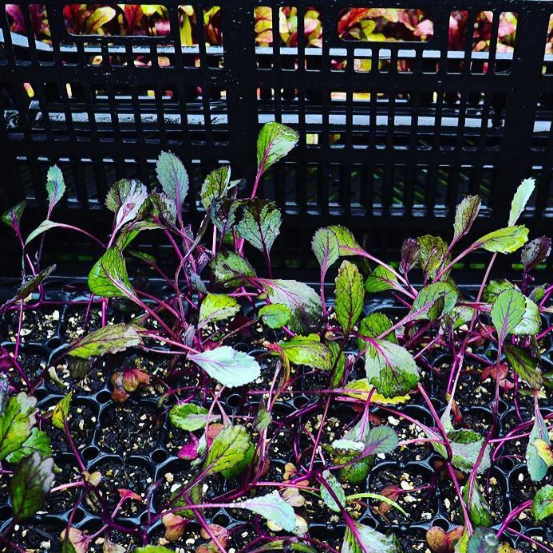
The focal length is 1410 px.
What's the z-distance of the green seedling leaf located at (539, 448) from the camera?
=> Its depth is about 650 millimetres.
